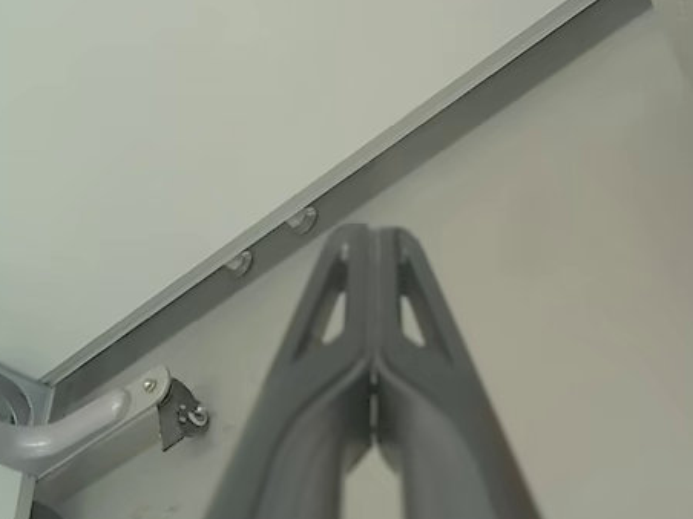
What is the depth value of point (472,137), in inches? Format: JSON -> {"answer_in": 31.2}
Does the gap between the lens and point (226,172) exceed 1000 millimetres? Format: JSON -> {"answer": false}
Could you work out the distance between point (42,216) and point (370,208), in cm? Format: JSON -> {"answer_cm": 34.7}
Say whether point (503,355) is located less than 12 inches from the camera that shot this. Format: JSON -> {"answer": false}
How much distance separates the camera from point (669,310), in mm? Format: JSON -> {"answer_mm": 562}
